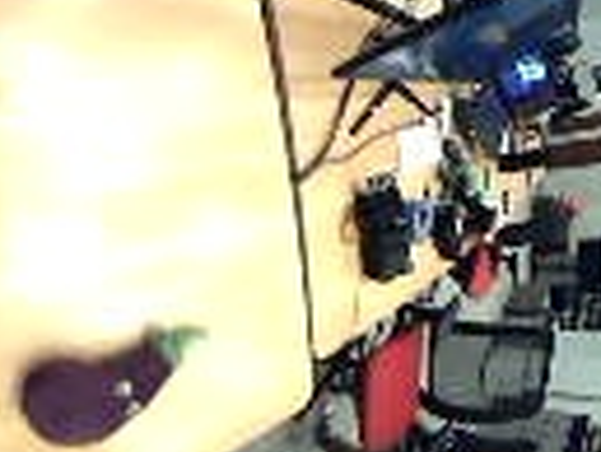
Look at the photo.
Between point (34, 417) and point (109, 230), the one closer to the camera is point (34, 417).
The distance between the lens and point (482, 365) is three hundred eighty-nine centimetres.
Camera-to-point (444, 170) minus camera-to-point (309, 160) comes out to forty-five centimetres.
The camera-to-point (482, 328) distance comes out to one hundred thirty-four centimetres.
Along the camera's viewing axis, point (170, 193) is thirty-nine centimetres out.
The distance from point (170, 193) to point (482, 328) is one hundred thirty-seven centimetres.
